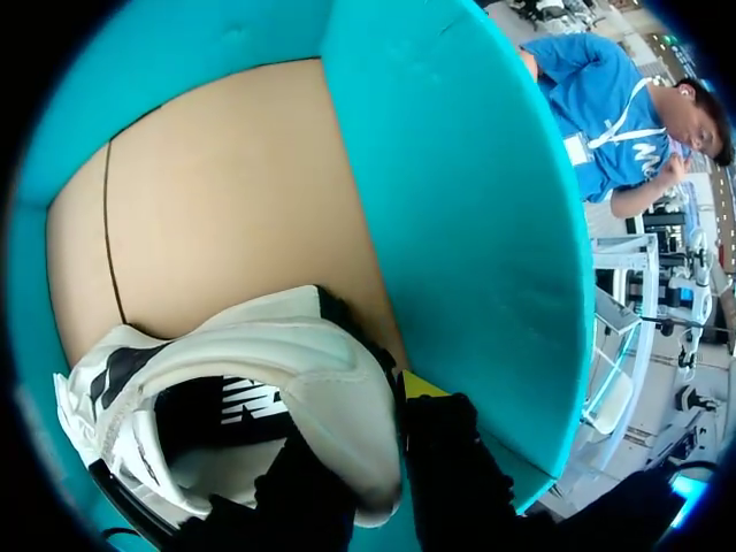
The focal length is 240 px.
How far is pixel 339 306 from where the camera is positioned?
0.153m

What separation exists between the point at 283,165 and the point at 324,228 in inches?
2.12

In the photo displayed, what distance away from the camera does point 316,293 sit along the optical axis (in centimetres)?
13.7

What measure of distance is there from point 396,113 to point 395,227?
0.060 meters

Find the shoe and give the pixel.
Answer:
[289, 368]

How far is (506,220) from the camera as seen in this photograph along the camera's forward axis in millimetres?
61

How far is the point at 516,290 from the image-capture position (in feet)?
0.217

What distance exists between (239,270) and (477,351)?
14.3cm

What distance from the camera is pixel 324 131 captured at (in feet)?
0.479

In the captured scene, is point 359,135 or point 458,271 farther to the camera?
point 359,135

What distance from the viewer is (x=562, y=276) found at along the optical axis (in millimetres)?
49

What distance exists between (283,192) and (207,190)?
0.183 feet

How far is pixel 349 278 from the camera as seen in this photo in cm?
16.0

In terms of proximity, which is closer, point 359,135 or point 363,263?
point 359,135

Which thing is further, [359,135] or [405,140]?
[359,135]

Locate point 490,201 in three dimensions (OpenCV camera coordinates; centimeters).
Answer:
(3.1, -2.4, 6.4)

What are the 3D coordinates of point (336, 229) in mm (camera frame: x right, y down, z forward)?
(-32, -35, 155)

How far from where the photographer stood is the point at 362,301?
16.5 centimetres
